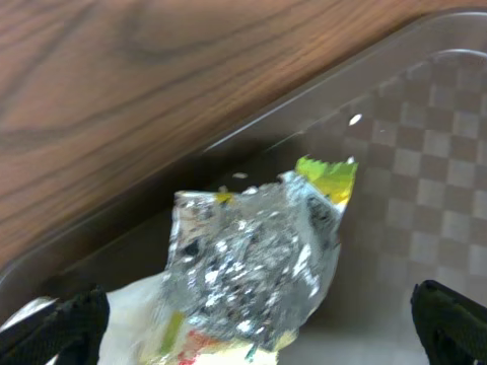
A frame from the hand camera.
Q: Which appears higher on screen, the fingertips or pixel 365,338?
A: The fingertips.
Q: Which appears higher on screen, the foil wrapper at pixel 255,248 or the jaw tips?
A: The foil wrapper at pixel 255,248.
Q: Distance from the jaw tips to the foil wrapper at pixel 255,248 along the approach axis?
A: About 1.8 cm.
